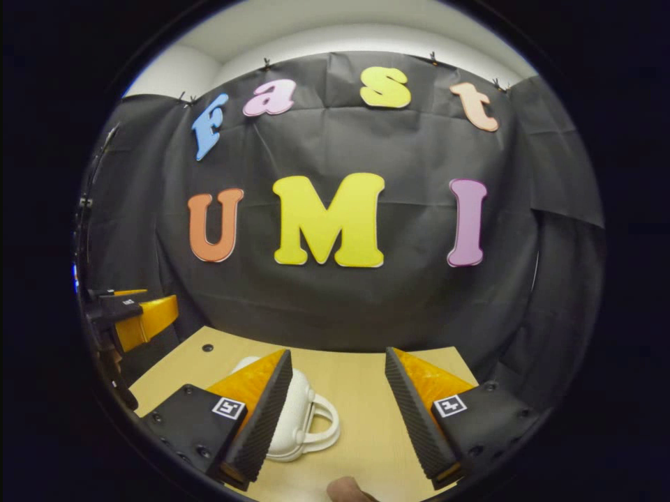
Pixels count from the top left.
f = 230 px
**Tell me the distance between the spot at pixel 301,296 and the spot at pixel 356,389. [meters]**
~0.396 meters

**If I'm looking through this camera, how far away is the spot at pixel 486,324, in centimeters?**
~72.2 centimeters

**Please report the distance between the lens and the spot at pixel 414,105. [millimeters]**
~664 millimeters

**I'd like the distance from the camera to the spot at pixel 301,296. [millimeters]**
~768 millimeters

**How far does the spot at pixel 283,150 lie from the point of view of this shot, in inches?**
~29.2 inches

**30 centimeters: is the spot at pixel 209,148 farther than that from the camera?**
yes

